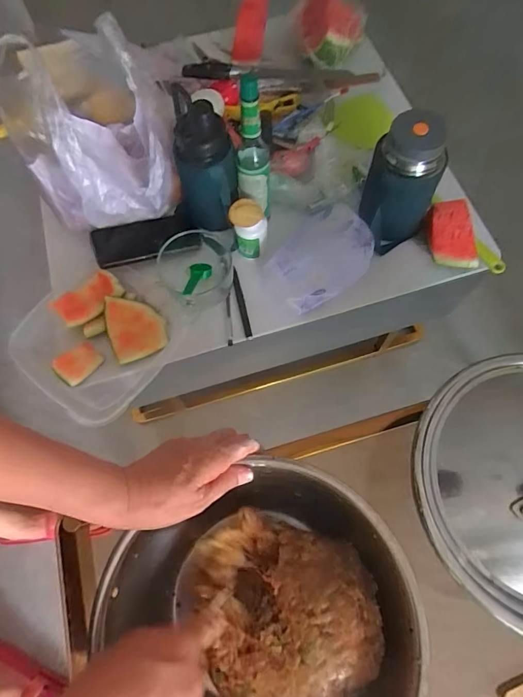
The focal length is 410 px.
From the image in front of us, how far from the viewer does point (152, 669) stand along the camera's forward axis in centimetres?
27.0

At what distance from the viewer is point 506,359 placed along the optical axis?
0.417m

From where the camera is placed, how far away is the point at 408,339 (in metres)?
0.968

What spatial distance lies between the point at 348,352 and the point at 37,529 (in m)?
0.731

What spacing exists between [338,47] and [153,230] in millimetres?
487

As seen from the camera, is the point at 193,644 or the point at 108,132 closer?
the point at 193,644

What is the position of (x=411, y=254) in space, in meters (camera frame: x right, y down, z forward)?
(0.244, -0.152, 0.666)

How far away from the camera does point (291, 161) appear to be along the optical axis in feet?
2.158

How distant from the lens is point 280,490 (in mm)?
447

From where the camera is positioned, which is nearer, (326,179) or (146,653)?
(146,653)

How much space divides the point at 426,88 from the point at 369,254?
3.094 ft

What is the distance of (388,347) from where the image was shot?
96.5cm

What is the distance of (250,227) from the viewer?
0.593 metres

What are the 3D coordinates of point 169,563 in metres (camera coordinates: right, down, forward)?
(-0.100, 0.233, 0.445)

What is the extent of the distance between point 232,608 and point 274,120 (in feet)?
2.444

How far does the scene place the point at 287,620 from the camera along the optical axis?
0.362m

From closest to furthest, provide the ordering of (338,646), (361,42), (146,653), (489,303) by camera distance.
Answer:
(146,653) < (338,646) < (361,42) < (489,303)

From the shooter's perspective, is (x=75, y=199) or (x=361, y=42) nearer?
(x=75, y=199)

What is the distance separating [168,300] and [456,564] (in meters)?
0.496

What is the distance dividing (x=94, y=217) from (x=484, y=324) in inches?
32.57

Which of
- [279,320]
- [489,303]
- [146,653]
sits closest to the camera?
[146,653]

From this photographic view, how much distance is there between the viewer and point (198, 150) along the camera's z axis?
54.5cm

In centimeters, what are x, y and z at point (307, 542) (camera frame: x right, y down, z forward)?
(4.5, 19.0, 40.4)
